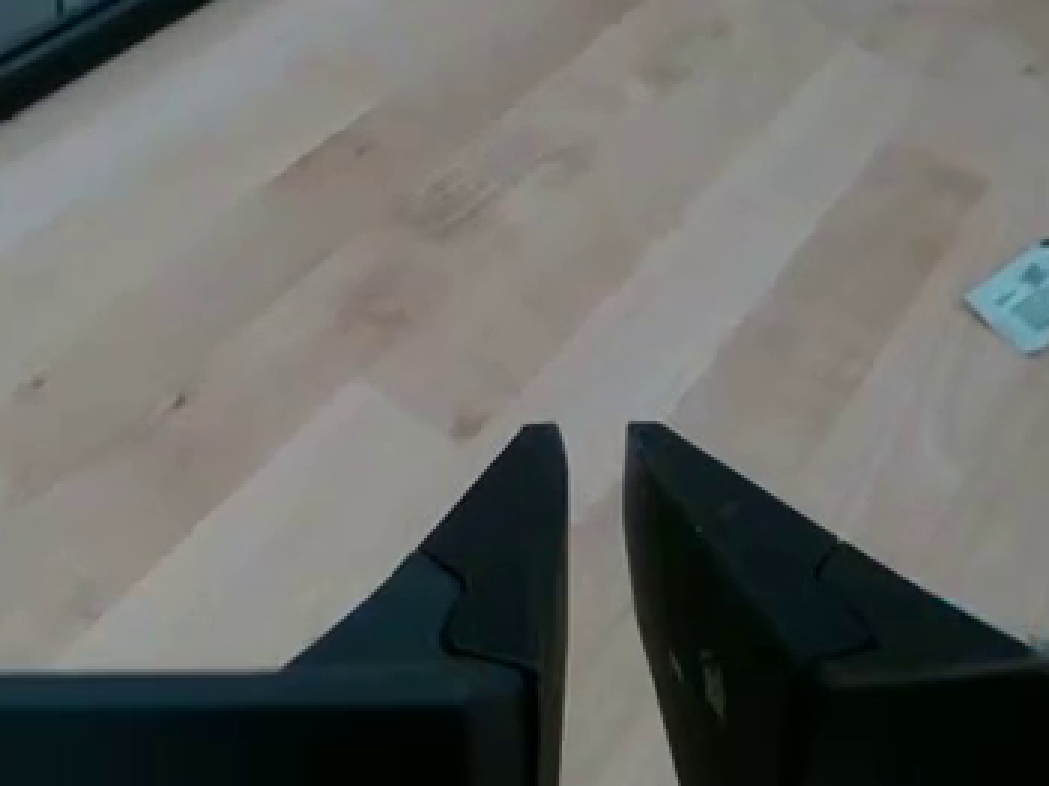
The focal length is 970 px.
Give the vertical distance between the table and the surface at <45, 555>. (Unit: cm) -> 0.0 cm.
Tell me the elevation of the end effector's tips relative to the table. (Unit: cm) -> 19.0 cm.
